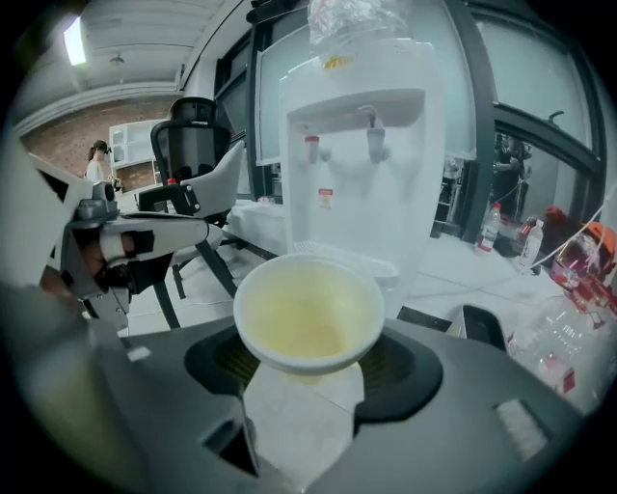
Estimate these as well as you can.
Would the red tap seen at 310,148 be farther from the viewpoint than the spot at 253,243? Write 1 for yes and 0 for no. 0
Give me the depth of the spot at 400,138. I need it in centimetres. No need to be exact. Roughly 17 cm.
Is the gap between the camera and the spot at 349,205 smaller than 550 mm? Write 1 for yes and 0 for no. 1
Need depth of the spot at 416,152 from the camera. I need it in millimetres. Estimated at 162 mm.
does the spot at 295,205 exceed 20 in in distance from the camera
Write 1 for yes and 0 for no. 0
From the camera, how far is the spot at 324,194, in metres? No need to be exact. That's 0.29 m.
